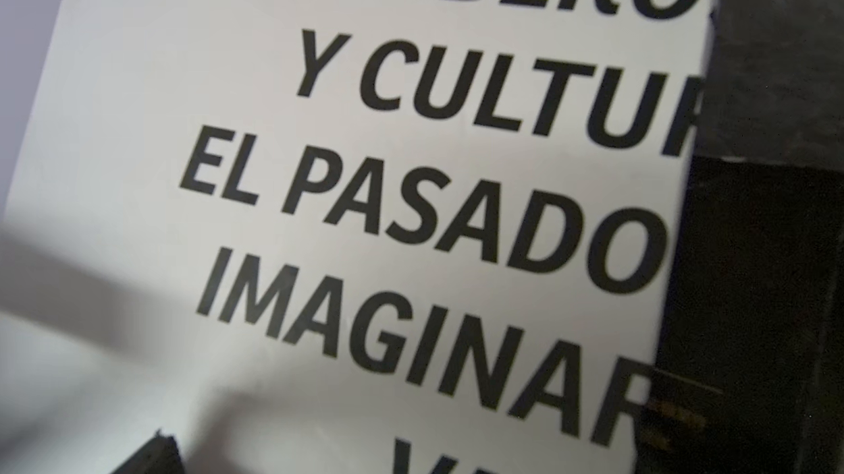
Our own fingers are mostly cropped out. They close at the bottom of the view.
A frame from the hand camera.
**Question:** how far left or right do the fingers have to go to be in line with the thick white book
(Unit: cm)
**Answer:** 1.0 cm to the left.

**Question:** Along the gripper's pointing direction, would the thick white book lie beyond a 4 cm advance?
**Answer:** Nope.

